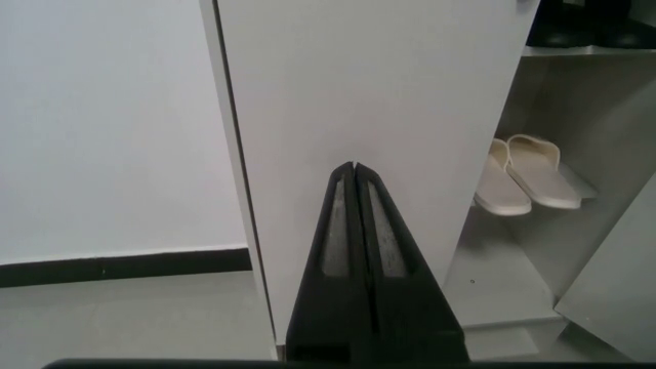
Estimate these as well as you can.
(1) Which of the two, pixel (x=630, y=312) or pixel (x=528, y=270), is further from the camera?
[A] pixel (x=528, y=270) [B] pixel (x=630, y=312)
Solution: [A]
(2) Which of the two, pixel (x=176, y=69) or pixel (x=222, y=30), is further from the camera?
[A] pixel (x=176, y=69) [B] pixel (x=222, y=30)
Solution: [A]
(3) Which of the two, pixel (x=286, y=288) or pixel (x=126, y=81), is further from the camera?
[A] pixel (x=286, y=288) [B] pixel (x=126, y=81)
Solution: [B]
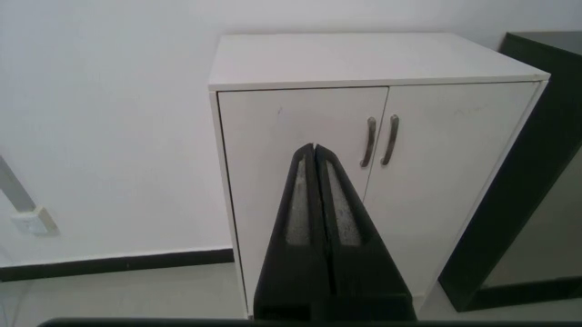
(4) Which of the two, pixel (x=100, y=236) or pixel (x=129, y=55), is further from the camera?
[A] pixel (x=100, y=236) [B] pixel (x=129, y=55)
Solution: [A]
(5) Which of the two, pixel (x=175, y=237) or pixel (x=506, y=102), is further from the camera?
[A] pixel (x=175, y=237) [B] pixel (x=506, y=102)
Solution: [A]
